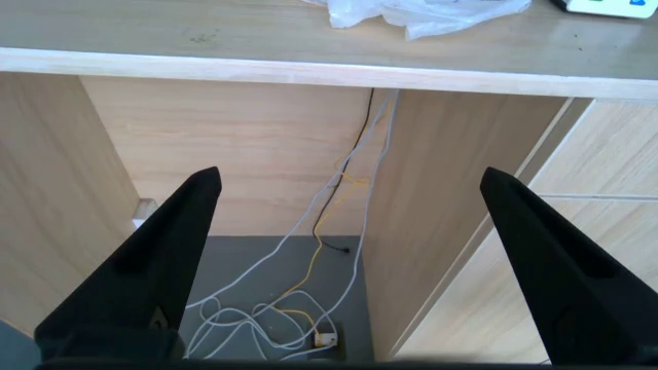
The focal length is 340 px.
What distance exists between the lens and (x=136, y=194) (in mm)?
1056

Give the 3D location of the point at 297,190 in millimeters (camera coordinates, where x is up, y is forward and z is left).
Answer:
(6, 1101, 103)

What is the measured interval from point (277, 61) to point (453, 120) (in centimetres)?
41.2

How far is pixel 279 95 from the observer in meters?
0.84

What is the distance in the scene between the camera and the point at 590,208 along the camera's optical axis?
392 millimetres

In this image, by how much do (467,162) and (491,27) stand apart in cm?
24.2

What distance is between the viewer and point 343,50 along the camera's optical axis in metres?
0.23

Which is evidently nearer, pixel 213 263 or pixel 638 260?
pixel 638 260

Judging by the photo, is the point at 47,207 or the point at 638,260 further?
the point at 47,207

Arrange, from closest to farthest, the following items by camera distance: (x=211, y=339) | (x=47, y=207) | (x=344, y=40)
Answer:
(x=344, y=40) < (x=47, y=207) < (x=211, y=339)

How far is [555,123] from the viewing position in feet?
1.05

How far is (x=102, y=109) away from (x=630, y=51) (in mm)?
999

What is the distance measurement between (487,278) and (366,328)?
2.106ft

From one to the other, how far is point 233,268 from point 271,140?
0.50m

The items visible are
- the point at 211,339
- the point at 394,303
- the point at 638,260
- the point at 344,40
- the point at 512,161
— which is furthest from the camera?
the point at 211,339

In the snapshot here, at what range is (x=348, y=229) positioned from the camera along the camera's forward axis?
1.25 metres

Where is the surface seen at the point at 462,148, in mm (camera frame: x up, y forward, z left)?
(67, 520, -202)

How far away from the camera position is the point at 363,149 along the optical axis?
3.168 ft

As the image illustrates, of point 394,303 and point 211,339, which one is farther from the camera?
point 211,339

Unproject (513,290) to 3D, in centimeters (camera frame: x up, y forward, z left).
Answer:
(-16.3, 57.0, -30.7)

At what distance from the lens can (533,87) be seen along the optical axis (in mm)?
234

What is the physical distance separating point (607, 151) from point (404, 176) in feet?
1.54

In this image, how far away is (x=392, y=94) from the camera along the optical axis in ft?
2.69
